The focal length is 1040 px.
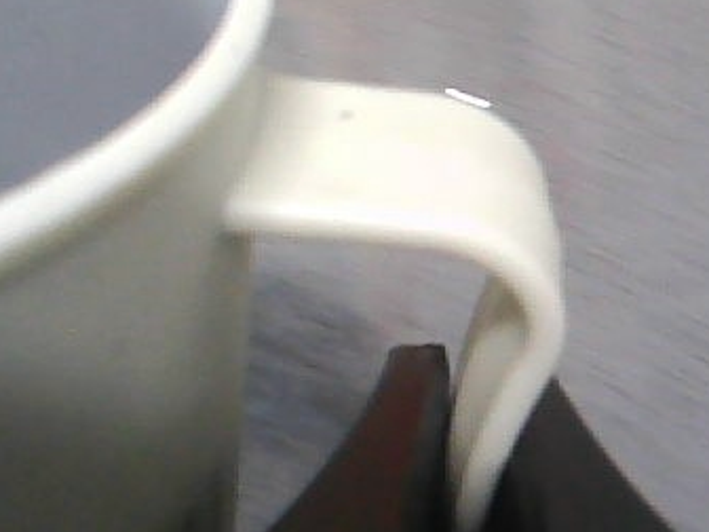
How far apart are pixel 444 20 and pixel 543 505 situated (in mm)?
276

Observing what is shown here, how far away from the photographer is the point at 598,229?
23.9 centimetres

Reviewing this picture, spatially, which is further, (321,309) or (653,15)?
(653,15)

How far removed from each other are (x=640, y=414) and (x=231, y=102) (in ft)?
0.466

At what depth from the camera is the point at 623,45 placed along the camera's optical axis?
0.309 metres

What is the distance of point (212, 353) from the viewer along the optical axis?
0.085 m

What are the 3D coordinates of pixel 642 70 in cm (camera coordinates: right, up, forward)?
(8.4, 5.7, 29.6)

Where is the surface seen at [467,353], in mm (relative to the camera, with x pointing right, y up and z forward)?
(11, -8, 99)

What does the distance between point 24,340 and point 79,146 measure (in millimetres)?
60

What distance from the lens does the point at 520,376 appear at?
0.281 ft

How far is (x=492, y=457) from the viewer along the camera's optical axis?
0.306 feet

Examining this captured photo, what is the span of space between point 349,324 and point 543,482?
0.142 meters

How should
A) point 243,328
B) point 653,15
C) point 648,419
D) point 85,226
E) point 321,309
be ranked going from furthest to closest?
1. point 653,15
2. point 321,309
3. point 648,419
4. point 243,328
5. point 85,226

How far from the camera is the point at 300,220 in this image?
75 mm

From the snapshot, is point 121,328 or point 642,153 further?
point 642,153

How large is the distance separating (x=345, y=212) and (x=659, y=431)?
0.133 metres

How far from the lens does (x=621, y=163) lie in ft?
0.850

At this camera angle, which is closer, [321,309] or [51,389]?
[51,389]

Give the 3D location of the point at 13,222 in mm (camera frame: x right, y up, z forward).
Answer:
(-19, 3, 62)

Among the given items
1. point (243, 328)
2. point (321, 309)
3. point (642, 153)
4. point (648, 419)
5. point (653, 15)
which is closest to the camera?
point (243, 328)

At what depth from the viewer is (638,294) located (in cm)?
22.0

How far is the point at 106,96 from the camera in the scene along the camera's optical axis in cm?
11.1

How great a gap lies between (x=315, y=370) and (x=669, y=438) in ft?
0.234
